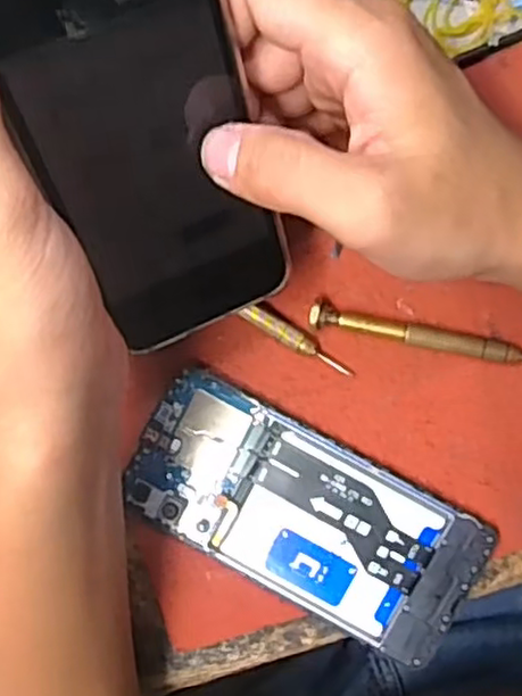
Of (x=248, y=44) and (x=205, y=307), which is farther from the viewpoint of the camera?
(x=205, y=307)

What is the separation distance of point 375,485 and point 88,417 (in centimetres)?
13.9

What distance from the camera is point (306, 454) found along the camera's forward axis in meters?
0.326

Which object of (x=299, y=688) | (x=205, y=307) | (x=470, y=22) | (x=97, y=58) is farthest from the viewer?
(x=299, y=688)

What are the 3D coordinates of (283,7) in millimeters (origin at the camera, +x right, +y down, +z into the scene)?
(7, -100, 239)

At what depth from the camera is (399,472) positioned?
1.076 feet

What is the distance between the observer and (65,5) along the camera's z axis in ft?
0.743

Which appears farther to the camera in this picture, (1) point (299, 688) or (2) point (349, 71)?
(1) point (299, 688)

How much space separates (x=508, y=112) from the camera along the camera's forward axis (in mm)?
330

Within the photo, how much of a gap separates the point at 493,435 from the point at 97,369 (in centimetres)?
17.9

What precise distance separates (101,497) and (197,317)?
80 millimetres

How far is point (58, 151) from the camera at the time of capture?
245 millimetres

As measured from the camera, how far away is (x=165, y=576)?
33.9 cm

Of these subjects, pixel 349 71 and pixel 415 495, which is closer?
pixel 349 71

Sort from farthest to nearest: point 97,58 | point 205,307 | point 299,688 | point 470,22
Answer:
point 299,688
point 470,22
point 205,307
point 97,58

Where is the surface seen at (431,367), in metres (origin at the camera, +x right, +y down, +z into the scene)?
(0.075, 0.010, 0.330)

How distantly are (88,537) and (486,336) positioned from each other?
186 mm

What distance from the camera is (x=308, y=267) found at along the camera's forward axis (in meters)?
0.337

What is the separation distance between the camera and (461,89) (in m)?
0.247

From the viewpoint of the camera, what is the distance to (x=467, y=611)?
1.591 feet

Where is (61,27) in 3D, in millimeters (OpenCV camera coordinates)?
(-57, -90, 229)

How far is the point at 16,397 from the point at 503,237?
0.162 metres

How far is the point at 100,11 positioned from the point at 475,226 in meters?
0.130
